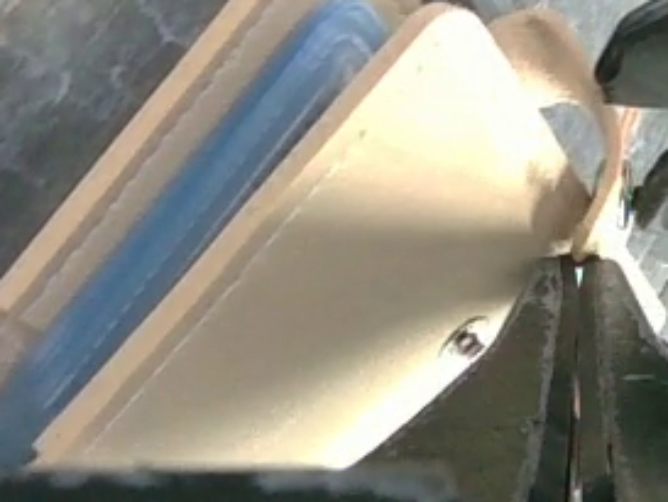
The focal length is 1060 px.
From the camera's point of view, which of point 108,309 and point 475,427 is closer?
point 475,427

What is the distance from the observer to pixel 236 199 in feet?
0.41

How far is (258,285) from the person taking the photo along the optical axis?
4.35 inches

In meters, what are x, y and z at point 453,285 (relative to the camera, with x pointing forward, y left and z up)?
(0.130, -0.015, -0.004)

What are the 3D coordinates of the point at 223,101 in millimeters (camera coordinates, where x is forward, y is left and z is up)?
(124, 12, 17)

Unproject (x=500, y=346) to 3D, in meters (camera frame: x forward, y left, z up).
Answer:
(0.106, -0.017, -0.010)

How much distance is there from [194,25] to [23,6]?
0.02m

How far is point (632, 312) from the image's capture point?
4.48 inches

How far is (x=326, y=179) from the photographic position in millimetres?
109

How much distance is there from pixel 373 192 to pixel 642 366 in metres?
0.03

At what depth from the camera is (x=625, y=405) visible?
89 mm

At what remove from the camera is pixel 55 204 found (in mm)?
118

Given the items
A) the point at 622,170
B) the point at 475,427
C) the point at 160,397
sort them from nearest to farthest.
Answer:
the point at 475,427 → the point at 160,397 → the point at 622,170

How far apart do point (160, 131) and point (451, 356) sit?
0.04 meters

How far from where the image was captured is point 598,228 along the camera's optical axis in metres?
0.14

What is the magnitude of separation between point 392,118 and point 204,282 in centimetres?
2.4

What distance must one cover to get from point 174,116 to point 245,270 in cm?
2.3

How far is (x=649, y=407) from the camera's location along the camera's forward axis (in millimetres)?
88

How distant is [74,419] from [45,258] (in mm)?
18

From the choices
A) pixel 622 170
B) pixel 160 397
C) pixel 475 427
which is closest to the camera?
pixel 475 427

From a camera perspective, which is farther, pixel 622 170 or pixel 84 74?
pixel 622 170

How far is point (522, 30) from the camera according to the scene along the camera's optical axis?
0.491 ft
